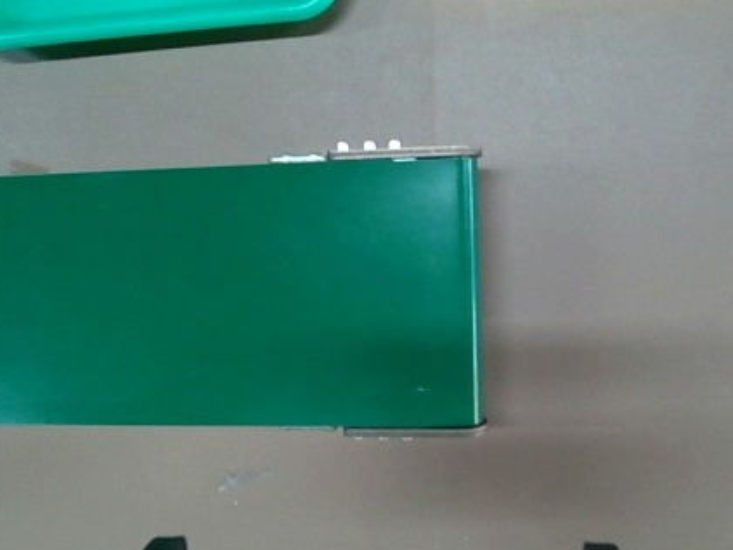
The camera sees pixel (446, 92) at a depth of 16.6 inches.
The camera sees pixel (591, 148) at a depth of 16.0 inches.
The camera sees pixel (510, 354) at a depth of 17.0 inches.
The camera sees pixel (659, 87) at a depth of 15.5 inches.
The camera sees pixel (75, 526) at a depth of 20.2 inches.
